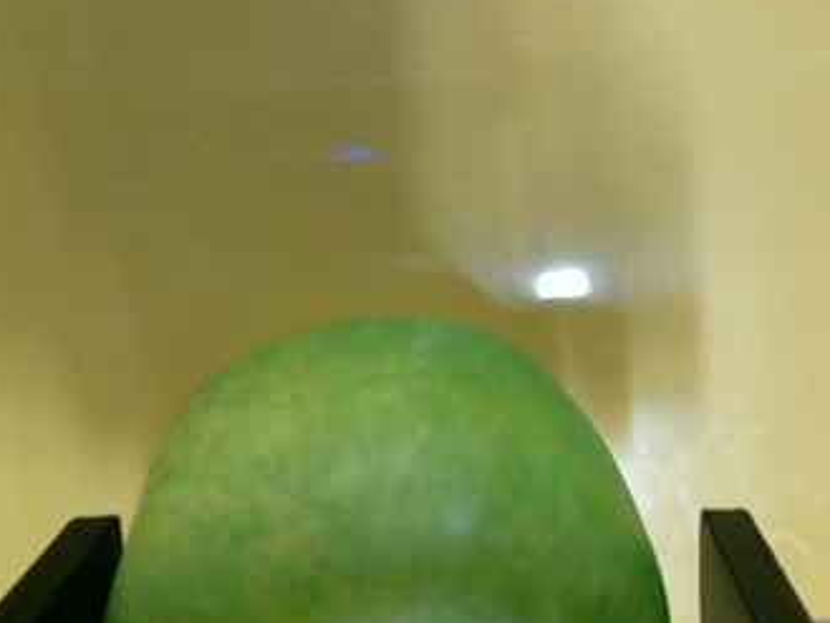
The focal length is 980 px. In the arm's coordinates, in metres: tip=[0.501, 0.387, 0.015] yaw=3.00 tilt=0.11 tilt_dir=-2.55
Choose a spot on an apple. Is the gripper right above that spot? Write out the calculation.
Apple: at (384, 561)
Going straight down, the gripper lands at: (413, 530)
Offset right in the image ~ -0.004 m
Offset up in the image ~ 0.018 m, after correcting for the viewing angle (in raw pixels, the point is below the landing spot)
Image right, in the arm's axes = (cos(yaw), sin(yaw)) = (cos(3.00), sin(3.00)) = (-0.990, 0.141)
Image up, in the arm's axes = (-sin(yaw), cos(yaw)) = (-0.141, -0.990)
Move = offset right * image right + offset up * image up = -0.004 * (-0.990, 0.141) + 0.018 * (-0.141, -0.990) = (0.001, -0.018) m
New position = tip + move = (0.501, 0.387) + (0.001, -0.018) = (0.502, 0.369) m
Length of the move = sqrt(0.001**2 + (-0.018)**2) = 0.018 m
Lined up (within 0.02 m)? 0.018 < 0.02, so yes
